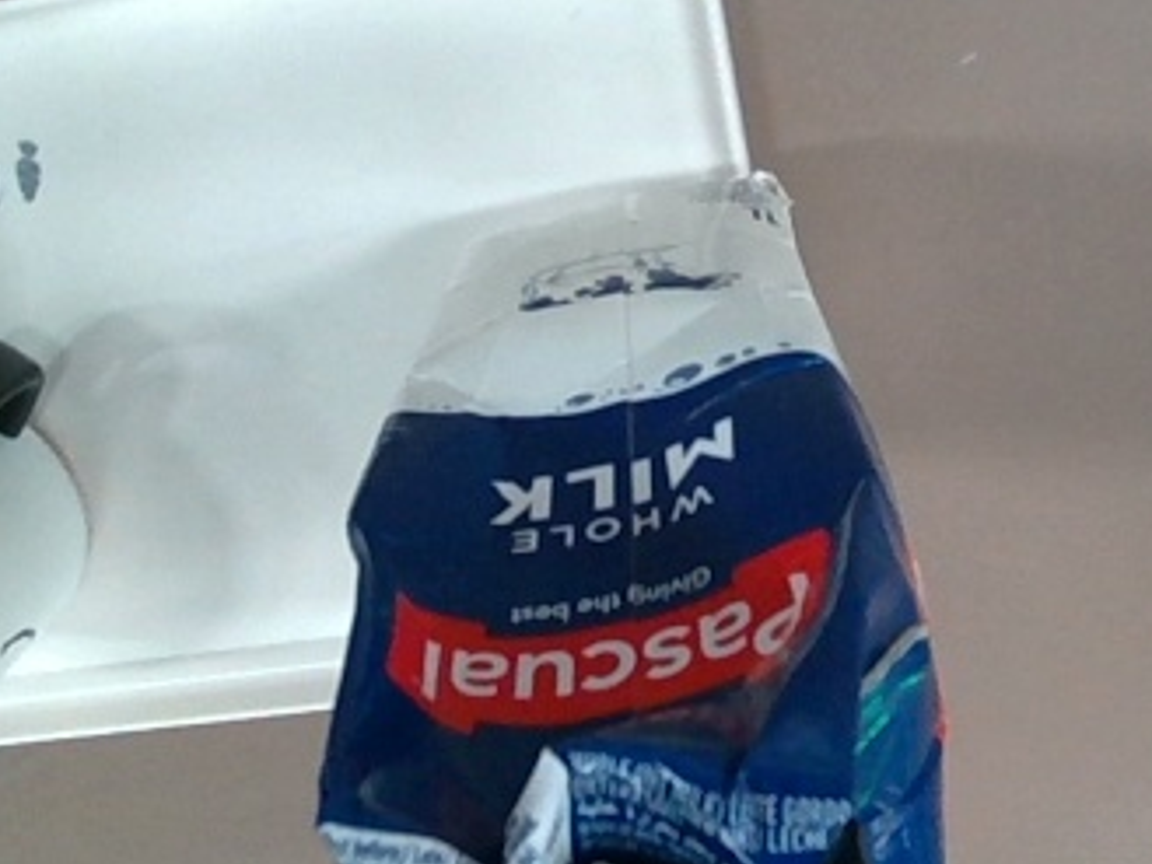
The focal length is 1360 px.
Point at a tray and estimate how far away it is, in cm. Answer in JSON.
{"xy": [208, 180], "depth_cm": 36.4}
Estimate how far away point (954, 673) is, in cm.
41.6
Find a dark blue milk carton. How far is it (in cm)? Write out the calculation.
Location: (642, 669)
Edges: (326, 756), (920, 605)
Apparent size = sqrt((920 - 326)^2 + (756 - 605)^2) = 613 px
Real size: about 6.3 cm
Depth = focal length * real size / apparent size = 1360 * 6.3 / 613 = 14.0 cm
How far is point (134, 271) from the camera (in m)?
0.376
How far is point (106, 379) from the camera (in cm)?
39.0
